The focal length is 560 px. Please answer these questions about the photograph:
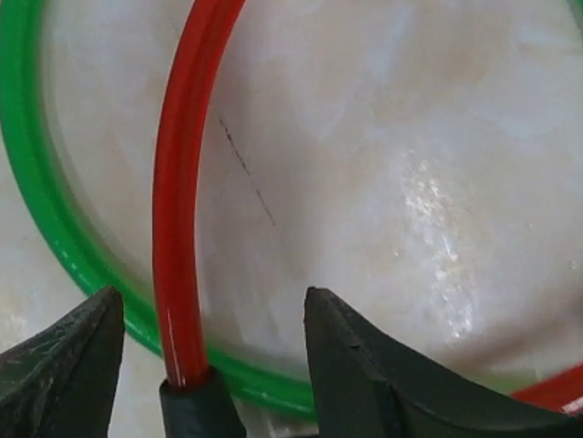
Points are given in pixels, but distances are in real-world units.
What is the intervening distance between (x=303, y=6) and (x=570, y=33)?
7.9cm

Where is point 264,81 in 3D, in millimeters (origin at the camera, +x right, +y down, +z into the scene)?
(-9, -43, 177)

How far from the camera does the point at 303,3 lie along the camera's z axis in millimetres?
173

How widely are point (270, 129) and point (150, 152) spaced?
0.130ft

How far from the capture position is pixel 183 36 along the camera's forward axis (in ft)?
0.509

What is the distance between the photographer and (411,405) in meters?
0.073

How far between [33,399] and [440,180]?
0.457ft

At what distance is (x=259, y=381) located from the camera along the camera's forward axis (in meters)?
0.183

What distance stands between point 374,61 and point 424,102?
20 millimetres

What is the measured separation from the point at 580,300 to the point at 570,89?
66 mm

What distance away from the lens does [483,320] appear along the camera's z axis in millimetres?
188

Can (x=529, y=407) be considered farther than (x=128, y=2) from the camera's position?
No

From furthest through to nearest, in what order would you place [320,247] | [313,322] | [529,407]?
1. [320,247]
2. [313,322]
3. [529,407]

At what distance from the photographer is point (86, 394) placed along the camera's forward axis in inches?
3.99

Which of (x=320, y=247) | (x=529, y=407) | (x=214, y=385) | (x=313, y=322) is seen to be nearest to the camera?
(x=529, y=407)

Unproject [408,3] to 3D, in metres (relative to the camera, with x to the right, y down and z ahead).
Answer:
(0.035, -0.065, 0.173)

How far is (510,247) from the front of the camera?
7.25 inches

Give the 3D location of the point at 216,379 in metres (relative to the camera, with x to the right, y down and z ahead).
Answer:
(-0.022, 0.048, 0.165)

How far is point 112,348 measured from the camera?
0.421 ft

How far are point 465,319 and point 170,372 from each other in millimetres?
96

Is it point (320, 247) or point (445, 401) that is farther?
point (320, 247)

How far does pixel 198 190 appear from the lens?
0.182 metres
